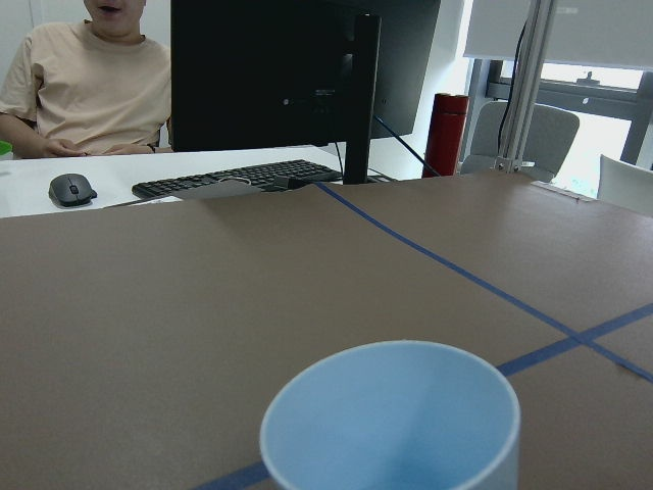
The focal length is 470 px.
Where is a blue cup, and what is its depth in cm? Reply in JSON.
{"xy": [395, 413], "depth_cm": 21.5}
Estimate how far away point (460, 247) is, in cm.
50.0
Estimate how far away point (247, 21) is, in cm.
63.9
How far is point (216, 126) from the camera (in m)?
0.67
